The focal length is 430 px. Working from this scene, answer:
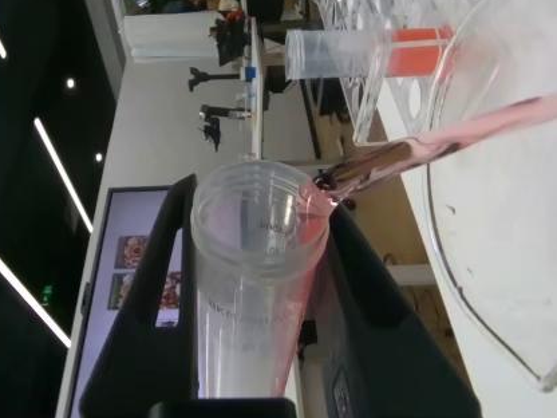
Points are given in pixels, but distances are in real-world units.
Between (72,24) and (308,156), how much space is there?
3.767m

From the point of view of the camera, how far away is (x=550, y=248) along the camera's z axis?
245mm

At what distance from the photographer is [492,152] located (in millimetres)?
293

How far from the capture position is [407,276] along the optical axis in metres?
1.694

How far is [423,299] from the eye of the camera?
2.158 metres

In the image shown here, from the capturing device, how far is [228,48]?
2806 mm

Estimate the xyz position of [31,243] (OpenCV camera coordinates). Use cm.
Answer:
(-279.7, 38.9, 455.3)

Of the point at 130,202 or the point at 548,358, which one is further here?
the point at 130,202

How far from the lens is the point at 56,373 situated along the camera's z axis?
16.052 feet

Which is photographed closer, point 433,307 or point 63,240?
point 433,307

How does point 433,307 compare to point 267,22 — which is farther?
point 267,22

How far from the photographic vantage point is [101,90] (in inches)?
240.28

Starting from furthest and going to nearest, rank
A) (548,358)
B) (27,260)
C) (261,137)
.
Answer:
(27,260) > (261,137) > (548,358)

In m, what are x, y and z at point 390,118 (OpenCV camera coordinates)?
(0.113, -0.093, 0.468)

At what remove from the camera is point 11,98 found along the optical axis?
4321 millimetres

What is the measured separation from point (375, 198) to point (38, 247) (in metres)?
3.907

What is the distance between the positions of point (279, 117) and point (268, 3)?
164.0 cm

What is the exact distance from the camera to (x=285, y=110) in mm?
4782

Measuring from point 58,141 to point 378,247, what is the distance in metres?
4.248

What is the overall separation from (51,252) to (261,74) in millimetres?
3892

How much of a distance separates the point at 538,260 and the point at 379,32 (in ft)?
0.524

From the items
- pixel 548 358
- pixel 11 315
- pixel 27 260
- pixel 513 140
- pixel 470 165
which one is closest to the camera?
pixel 548 358

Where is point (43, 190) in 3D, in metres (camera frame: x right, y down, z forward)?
(-2.787, -0.216, 4.795)
